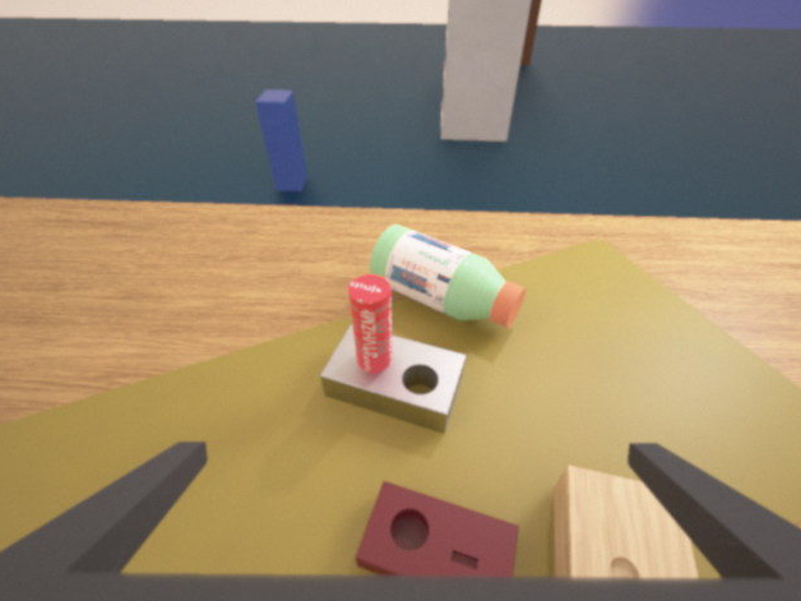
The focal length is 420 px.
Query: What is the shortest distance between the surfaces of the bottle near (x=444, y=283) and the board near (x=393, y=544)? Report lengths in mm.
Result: 123 mm
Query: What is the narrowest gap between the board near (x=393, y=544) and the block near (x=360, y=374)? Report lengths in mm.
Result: 43 mm
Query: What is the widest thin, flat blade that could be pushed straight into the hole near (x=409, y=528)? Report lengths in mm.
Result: 18 mm
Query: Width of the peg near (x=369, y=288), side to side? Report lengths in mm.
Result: 22 mm
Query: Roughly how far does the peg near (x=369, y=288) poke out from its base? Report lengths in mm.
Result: 59 mm
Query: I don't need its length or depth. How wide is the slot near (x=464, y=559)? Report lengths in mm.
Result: 5 mm
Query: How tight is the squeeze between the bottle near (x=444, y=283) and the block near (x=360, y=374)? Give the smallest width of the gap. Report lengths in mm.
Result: 35 mm
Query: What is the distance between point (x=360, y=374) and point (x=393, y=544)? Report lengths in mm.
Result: 93 mm
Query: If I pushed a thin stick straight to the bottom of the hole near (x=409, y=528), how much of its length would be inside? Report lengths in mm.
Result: 11 mm
